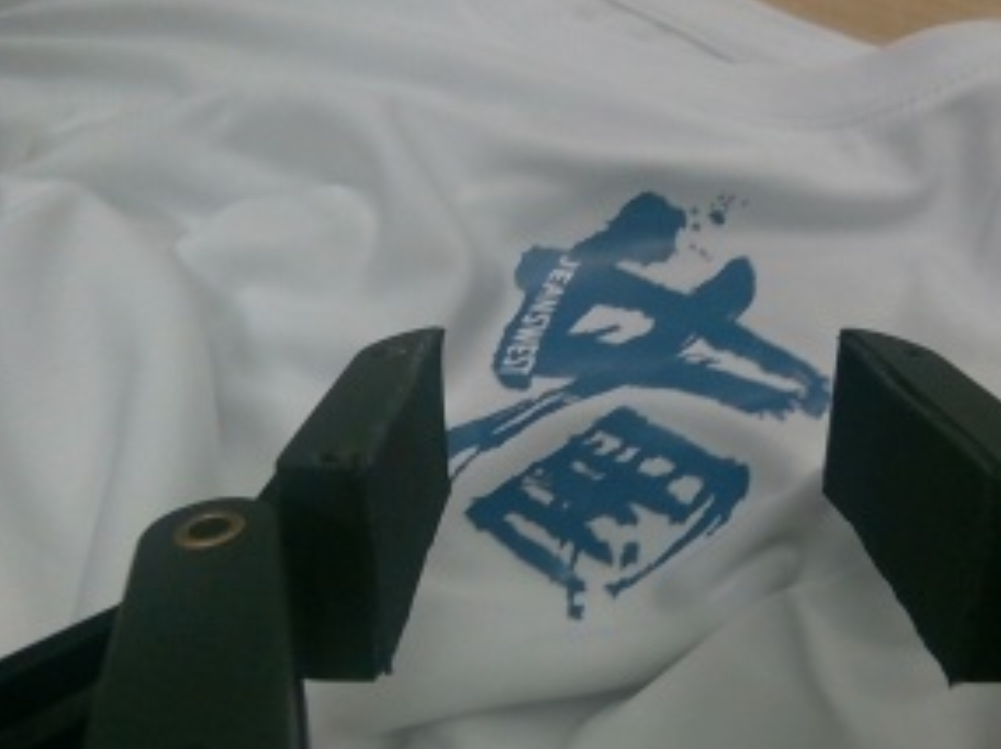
1. Quick one: depth of the blue printed design at (631, 491) in inches?
Roughly 4.0 inches
2. I want to know how far the cloth is from the camera. (in inches)
Roughly 6.5 inches
3. open gripper how much for the blue printed design at (631, 491) in inches?
Roughly 1.1 inches
